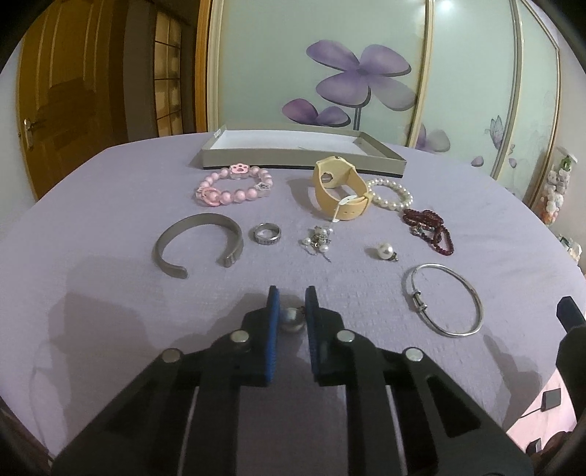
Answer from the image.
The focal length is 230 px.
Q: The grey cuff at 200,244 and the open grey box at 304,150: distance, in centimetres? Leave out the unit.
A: 18.0
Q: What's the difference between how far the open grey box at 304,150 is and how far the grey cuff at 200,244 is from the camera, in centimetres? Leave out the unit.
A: 10.7
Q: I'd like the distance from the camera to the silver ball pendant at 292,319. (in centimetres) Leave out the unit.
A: 11.4
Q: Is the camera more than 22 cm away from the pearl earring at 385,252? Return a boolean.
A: False
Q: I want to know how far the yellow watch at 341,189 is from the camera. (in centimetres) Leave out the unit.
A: 25.2
